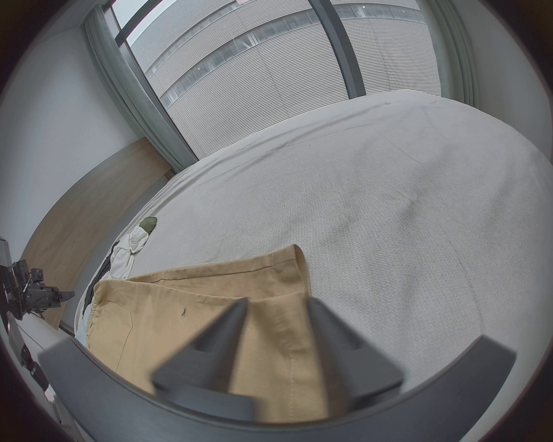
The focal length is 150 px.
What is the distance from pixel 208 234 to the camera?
210mm

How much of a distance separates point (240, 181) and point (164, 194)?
667 mm

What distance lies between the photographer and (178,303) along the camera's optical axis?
0.139m

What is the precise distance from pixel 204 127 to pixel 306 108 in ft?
2.529

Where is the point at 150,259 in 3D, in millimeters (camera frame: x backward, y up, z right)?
(-262, -81, -277)

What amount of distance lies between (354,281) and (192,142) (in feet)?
4.652

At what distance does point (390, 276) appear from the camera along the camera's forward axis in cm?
7.7

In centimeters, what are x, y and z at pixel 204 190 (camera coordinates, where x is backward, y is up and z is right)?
(-37.6, 8.5, -19.5)

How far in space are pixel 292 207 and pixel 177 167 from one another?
1385 mm

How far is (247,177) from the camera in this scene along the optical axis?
0.295 m

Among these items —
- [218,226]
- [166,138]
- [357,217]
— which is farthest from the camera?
[166,138]

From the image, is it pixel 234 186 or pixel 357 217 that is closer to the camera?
pixel 357 217

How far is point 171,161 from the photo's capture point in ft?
3.511

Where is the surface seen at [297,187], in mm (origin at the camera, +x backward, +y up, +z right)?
(-194, 46, 28)

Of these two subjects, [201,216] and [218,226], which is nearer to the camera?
[218,226]

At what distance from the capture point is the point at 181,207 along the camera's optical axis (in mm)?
379

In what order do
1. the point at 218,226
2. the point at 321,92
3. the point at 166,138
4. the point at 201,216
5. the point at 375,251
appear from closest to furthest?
the point at 375,251
the point at 218,226
the point at 201,216
the point at 321,92
the point at 166,138

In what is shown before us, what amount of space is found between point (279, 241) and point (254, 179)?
0.171m

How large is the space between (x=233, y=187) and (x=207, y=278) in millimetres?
196

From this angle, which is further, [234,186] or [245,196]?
[234,186]

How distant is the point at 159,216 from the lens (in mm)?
447

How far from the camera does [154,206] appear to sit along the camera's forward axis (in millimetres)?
643

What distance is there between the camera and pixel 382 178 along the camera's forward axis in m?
0.137
